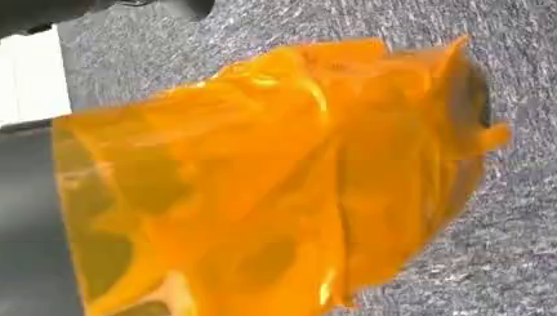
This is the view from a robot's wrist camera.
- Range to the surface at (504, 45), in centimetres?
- 58.1 centimetres.
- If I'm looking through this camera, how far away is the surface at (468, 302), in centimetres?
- 63.9 centimetres.
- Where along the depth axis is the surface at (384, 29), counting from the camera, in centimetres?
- 68.5 centimetres.
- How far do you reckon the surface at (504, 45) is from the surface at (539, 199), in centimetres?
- 16.5 centimetres.
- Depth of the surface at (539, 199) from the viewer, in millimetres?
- 571 millimetres.
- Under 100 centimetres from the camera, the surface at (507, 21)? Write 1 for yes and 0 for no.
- 1
